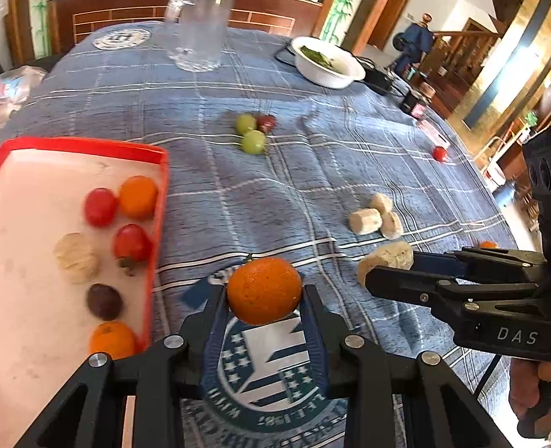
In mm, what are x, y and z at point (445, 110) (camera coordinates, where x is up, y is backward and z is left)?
(1260, -2244, -1917)

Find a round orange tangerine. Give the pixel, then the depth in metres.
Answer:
(264, 295), 0.105 metres

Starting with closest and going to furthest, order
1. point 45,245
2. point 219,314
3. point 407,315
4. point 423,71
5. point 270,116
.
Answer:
point 219,314 → point 45,245 → point 407,315 → point 270,116 → point 423,71

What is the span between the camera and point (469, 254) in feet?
0.486

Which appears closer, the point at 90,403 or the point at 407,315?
the point at 90,403

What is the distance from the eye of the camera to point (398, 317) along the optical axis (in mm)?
220

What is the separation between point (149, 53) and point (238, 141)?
0.286 m

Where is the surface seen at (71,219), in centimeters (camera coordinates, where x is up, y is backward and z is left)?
(0.4, -17.3, 17.3)

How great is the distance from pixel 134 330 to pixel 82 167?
168 mm

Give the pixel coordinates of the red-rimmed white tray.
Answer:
(14, 252)

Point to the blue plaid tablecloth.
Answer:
[318,168]

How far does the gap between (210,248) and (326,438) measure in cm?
18.2

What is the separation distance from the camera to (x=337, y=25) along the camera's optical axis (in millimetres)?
1047

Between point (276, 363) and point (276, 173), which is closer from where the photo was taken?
point (276, 363)

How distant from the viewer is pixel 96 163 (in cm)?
20.8

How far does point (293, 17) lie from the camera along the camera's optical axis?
34.40 inches

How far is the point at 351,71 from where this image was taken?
1.448ft

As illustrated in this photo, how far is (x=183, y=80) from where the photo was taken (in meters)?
0.331

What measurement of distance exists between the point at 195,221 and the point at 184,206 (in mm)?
19

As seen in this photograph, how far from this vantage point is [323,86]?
431mm
